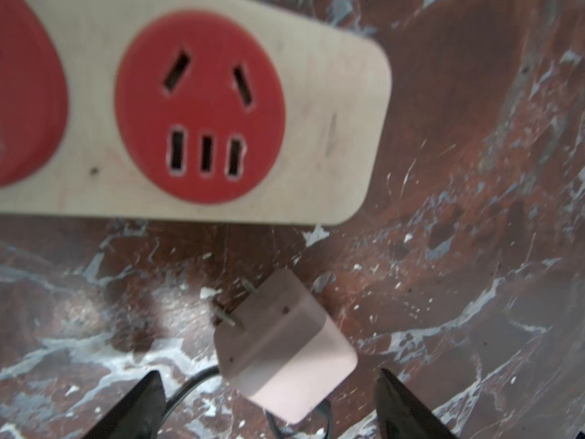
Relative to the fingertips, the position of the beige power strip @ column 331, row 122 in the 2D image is higher.
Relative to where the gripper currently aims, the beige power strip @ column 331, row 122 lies 1.7 cm right and 8.1 cm up.
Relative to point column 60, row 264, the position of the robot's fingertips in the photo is lower.
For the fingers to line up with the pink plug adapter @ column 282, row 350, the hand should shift 0.6 cm right.
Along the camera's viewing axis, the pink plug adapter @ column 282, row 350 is 9.4 cm out.
